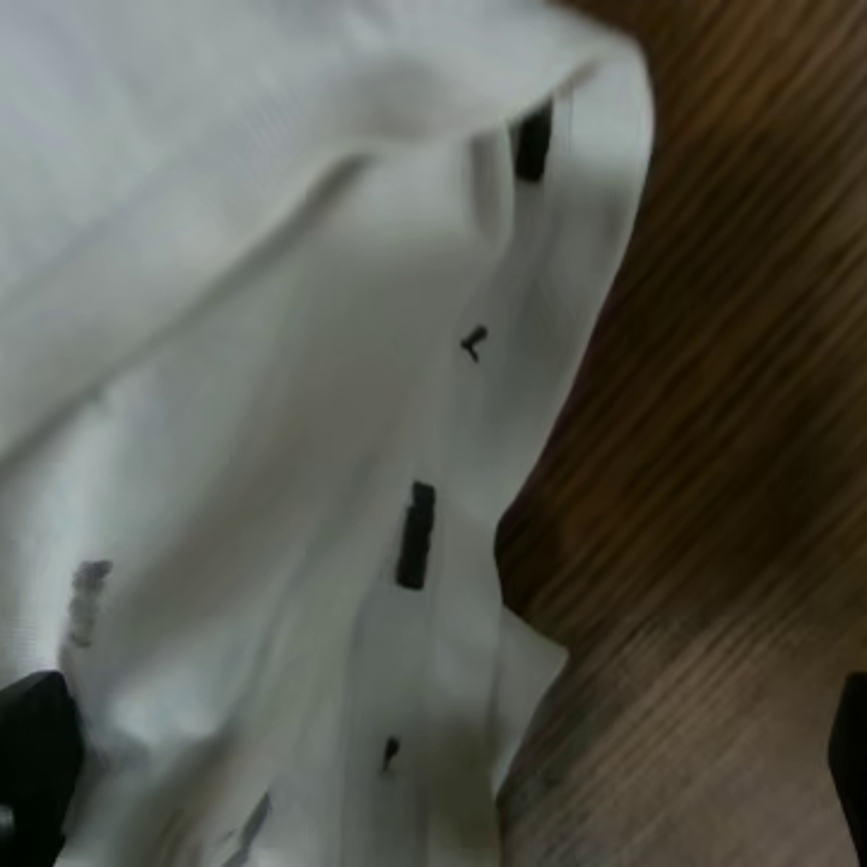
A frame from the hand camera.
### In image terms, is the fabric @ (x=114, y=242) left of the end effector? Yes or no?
Yes.

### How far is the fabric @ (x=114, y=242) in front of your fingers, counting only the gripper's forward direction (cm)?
5.0

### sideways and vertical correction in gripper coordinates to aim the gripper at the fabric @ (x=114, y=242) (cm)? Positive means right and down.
[-5.2, -4.6]

